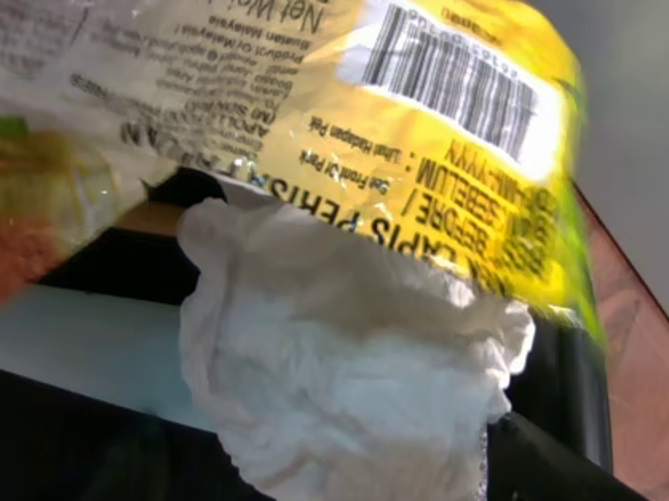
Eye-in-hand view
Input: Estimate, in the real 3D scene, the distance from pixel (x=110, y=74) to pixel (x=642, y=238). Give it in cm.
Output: About 11.5 cm apart.
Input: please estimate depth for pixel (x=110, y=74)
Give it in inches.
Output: Estimated at 2.6 in.
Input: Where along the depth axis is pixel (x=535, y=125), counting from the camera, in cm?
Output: 7.3 cm from the camera.
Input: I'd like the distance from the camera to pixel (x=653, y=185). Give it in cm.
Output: Roughly 10.8 cm.
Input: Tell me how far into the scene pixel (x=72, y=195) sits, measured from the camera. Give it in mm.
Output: I'd say 63 mm.
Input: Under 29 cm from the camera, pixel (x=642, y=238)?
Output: Yes
